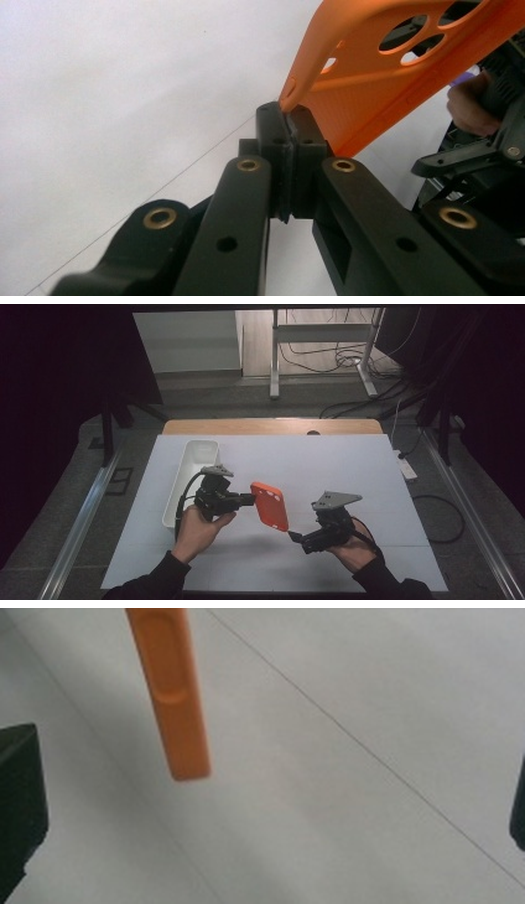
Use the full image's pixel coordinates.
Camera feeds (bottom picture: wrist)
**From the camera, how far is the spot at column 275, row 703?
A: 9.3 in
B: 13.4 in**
A

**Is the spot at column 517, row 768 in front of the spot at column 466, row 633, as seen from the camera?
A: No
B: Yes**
B

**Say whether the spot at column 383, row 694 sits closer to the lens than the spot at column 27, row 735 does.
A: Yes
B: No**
B

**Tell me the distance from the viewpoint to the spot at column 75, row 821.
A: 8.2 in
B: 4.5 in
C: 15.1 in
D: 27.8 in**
A

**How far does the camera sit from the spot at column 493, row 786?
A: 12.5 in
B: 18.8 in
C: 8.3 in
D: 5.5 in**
C

